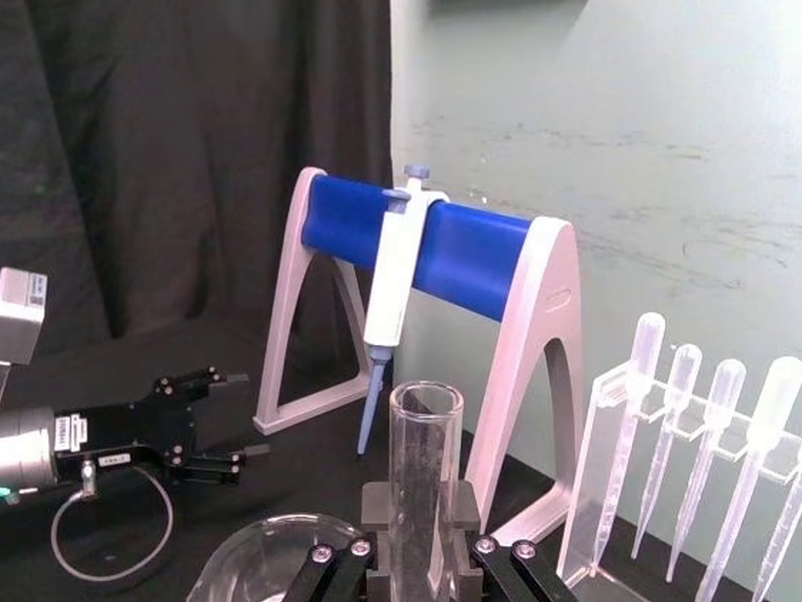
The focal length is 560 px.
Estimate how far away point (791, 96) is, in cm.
55.4
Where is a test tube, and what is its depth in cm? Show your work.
Position in the image: (424, 458)
Endpoints: (392, 498), (454, 498)
Apparent size = 454 − 392 = 62 px
Real size ≈ 1.6 cm
Depth = focal length × real size / apparent size = 560 × 1.6 / 62 = 14.5 cm
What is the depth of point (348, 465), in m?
0.575
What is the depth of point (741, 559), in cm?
71.8
